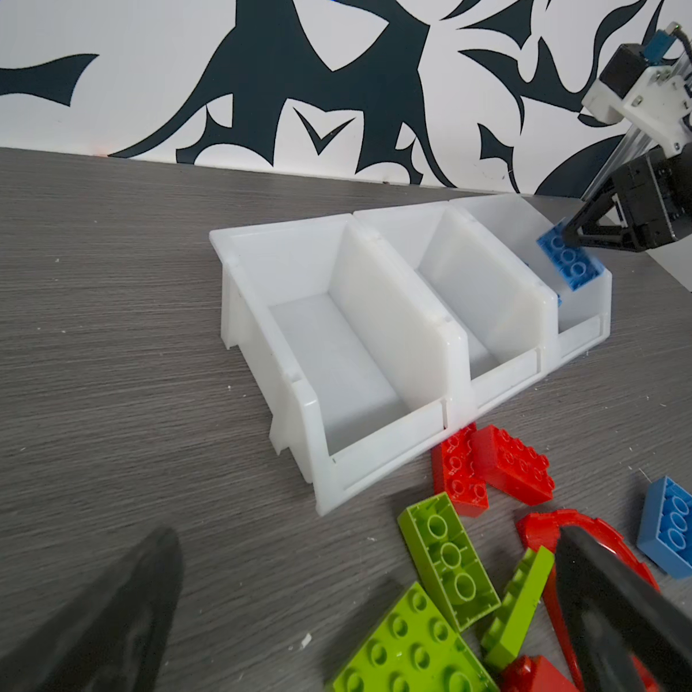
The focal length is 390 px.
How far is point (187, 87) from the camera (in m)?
0.44
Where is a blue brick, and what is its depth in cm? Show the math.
Pixel: (671, 526)
Endpoints: (666, 573), (676, 483)
Span in the image = √((676 − 666)² + (573 − 483)²) = 91 px
True span ≈ 6.6 cm
Distance = focal length × true span / span in the image = 390 × 6.6 / 91 = 28.3 cm
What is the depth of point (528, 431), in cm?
34.3
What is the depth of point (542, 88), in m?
0.59
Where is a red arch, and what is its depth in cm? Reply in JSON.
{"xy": [544, 526], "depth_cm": 27.0}
